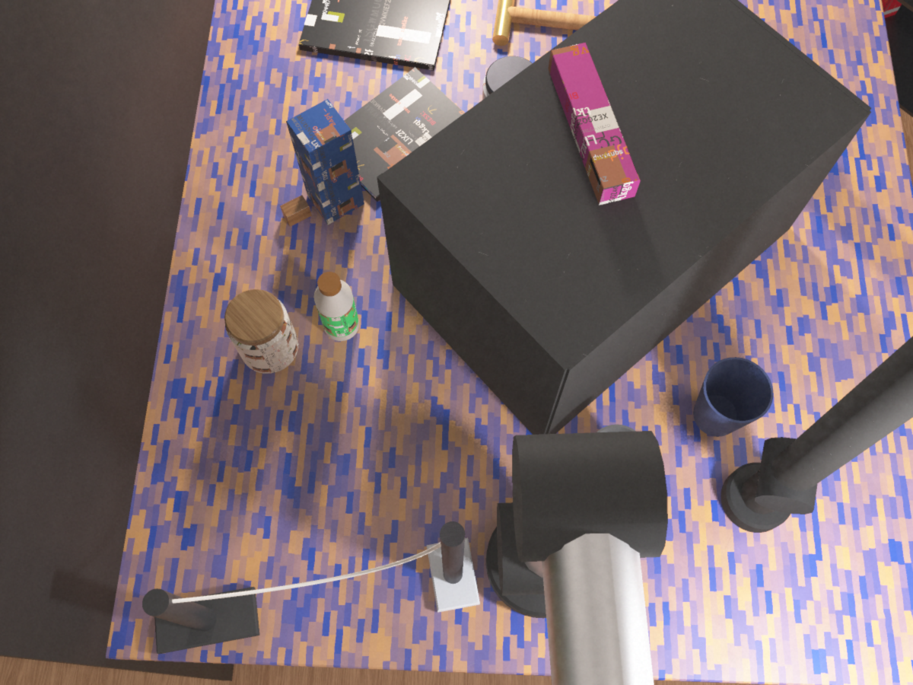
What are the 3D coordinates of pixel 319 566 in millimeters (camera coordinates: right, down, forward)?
(-180, 294, 1211)

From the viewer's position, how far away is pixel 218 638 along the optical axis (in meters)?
1.163

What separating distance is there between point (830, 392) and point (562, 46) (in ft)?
1.999

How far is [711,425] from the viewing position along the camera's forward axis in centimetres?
123.0

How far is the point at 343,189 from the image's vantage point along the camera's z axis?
134.0cm

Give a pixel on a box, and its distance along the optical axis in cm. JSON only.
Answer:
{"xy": [593, 124], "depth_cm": 106.8}

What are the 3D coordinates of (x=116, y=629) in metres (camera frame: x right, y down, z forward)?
(-0.435, 0.367, 1.182)

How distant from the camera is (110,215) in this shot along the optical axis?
3.728ft

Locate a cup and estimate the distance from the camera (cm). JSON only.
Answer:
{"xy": [732, 396], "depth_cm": 128.1}

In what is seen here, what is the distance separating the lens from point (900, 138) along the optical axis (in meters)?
1.456

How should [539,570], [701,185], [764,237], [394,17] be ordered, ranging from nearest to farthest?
[539,570], [701,185], [764,237], [394,17]

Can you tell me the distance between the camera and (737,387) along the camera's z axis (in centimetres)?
125.6

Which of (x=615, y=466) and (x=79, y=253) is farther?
(x=79, y=253)

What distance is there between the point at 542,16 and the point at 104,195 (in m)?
0.779

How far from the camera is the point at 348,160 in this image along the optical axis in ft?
4.215

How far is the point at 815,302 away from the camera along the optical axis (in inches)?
53.21

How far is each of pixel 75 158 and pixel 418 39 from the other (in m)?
0.664

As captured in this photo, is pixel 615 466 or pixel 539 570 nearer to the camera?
pixel 615 466

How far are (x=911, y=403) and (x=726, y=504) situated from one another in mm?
470
